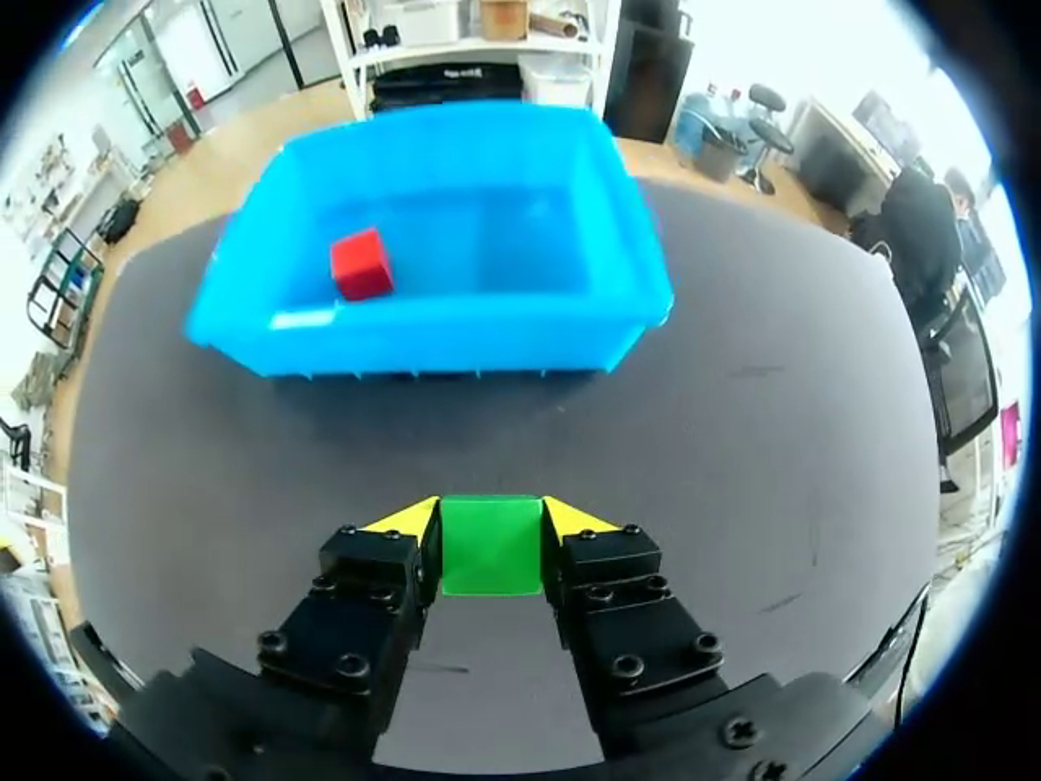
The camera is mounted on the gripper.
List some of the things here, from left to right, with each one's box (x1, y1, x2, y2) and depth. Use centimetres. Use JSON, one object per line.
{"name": "blue plastic bin", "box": [187, 101, 673, 376], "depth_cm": 21.8}
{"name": "red cube", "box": [332, 228, 394, 301], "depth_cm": 17.5}
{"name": "trash can", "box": [695, 125, 747, 184], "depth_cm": 117.1}

